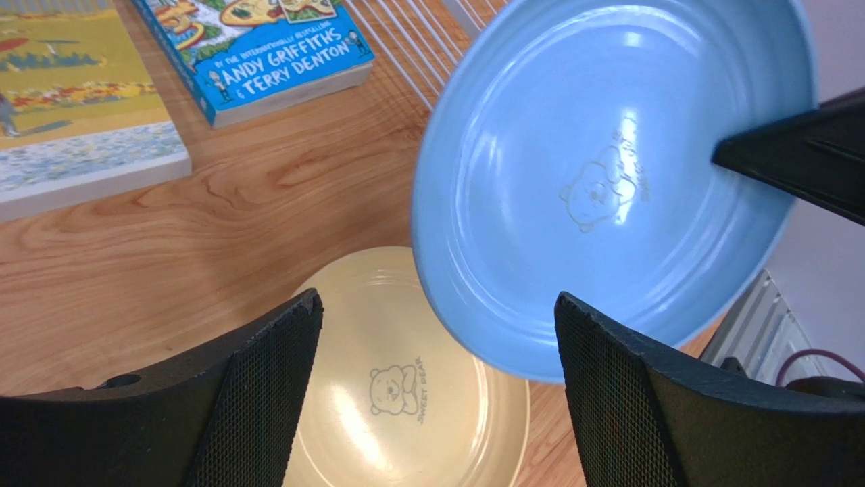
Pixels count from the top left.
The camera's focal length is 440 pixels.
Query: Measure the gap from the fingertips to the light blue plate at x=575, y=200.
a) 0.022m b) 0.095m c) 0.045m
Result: b
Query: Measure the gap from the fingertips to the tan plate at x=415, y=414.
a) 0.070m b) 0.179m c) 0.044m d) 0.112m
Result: b
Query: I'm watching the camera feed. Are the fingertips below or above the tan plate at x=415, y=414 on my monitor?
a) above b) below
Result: a
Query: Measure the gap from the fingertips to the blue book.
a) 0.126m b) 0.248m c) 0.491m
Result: b
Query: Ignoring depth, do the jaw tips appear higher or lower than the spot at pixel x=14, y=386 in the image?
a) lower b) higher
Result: b
